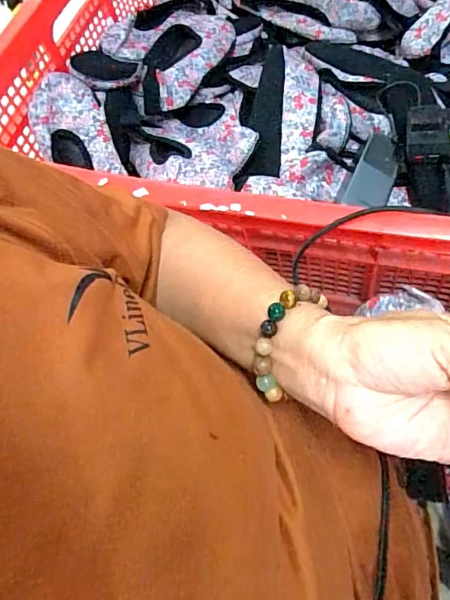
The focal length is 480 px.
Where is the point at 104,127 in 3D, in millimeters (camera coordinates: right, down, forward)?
(-165, -246, 651)

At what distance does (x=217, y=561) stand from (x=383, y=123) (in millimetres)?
610

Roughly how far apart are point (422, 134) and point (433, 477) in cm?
37.5

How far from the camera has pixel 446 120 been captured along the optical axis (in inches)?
21.77

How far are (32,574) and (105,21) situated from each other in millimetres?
801

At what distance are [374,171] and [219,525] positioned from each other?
1.517 feet

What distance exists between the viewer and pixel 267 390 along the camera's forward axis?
0.291m

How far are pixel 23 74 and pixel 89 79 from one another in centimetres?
8.7

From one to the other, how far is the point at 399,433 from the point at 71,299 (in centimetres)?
16.2

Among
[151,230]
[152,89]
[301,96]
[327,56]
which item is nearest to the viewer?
[151,230]

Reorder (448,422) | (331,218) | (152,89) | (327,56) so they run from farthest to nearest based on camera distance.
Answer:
(327,56) > (152,89) > (331,218) > (448,422)

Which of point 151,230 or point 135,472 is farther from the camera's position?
point 151,230

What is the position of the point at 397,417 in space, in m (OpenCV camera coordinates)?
(0.084, 0.051, 0.243)

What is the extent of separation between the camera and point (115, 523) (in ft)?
0.683

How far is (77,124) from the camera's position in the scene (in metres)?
0.637

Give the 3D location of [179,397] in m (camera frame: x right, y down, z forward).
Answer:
(-0.017, 0.036, 0.228)

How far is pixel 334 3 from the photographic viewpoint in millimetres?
749

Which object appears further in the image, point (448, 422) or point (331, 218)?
point (331, 218)

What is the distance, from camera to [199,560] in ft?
0.715

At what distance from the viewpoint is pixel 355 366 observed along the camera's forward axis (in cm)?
23.5

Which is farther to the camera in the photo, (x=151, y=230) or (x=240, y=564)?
(x=151, y=230)

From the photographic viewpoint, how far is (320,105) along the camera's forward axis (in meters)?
0.621

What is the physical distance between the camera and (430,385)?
0.738ft
